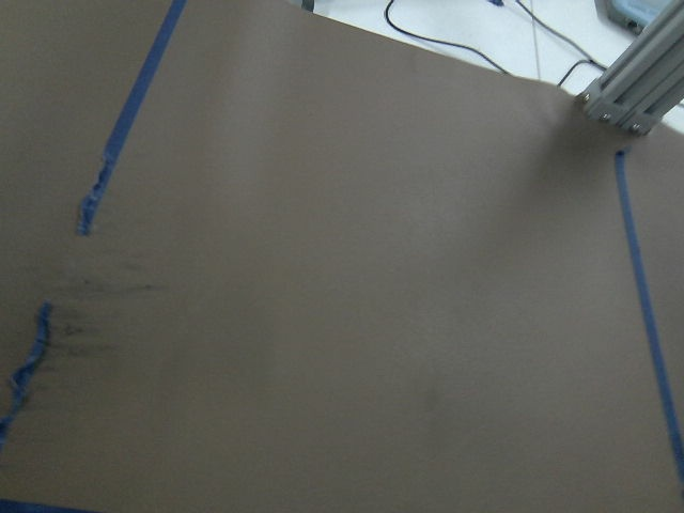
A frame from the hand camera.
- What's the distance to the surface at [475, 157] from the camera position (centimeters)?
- Approximately 40.4 cm.
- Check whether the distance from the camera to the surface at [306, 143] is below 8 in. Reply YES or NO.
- NO.
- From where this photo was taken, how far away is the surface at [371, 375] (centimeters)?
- Approximately 29.9 cm.
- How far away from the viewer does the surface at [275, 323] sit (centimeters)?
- Approximately 29.8 cm.
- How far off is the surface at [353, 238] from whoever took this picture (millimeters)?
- Approximately 339 mm.
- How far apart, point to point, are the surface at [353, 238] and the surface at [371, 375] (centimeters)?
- Approximately 9.4 cm.
